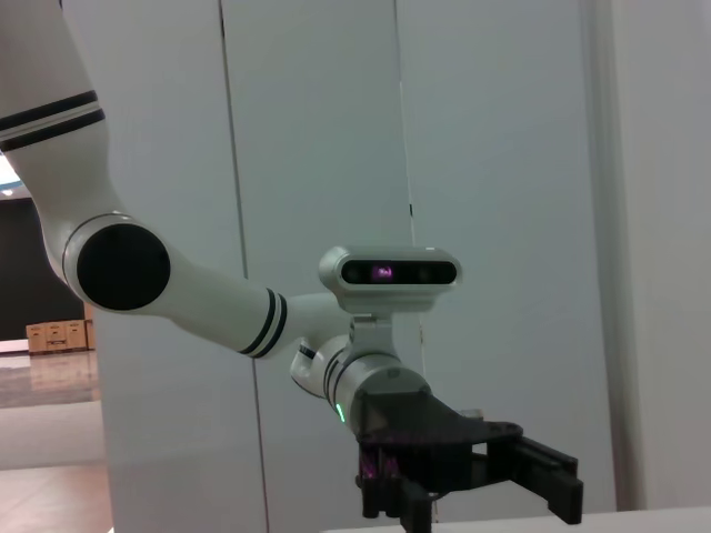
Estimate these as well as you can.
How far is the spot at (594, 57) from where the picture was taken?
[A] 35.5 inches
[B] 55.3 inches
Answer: [B] 55.3 inches
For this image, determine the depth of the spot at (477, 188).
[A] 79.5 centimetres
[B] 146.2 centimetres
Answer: [B] 146.2 centimetres
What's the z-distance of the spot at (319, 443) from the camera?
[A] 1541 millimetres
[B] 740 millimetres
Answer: [A] 1541 millimetres
